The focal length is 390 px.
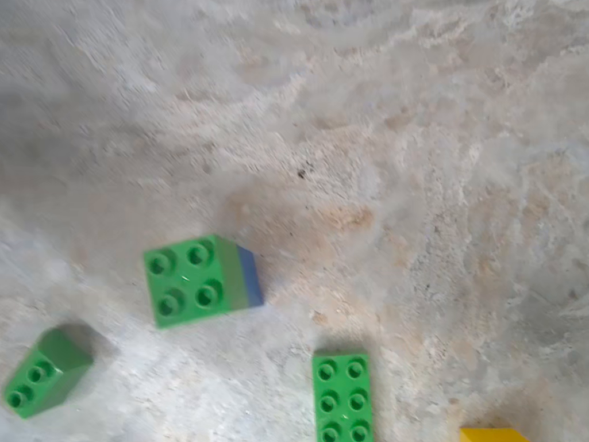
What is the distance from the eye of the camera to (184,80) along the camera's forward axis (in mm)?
266

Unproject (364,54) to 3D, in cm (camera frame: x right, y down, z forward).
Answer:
(4.6, -9.7, 25.7)

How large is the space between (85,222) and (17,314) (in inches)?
2.65

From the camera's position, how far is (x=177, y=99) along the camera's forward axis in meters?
0.264

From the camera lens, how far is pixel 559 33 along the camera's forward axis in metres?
0.246

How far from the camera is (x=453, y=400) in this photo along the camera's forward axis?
217 millimetres

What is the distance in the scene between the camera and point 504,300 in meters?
0.223

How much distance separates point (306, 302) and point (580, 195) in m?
0.182

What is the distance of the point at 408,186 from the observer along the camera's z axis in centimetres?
24.1

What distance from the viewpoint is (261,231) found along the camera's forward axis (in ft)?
0.805

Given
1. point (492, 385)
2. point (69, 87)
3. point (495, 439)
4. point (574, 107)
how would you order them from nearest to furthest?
point (495, 439), point (492, 385), point (574, 107), point (69, 87)

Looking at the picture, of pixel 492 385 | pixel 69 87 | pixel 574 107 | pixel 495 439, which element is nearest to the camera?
pixel 495 439

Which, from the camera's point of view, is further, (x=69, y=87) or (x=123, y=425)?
(x=69, y=87)

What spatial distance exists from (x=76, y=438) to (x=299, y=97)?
239 millimetres

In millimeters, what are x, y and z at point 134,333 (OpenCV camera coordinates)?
(-98, 66, 244)

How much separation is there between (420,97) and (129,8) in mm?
195

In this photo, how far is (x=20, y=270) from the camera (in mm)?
258

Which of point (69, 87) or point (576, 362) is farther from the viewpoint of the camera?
point (69, 87)

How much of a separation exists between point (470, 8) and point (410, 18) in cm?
3.9

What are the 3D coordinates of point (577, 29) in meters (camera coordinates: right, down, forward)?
(0.182, -0.113, 0.245)

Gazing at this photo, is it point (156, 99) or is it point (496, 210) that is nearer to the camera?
point (496, 210)

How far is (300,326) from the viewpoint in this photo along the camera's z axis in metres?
0.234

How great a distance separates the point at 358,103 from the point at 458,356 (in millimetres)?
160
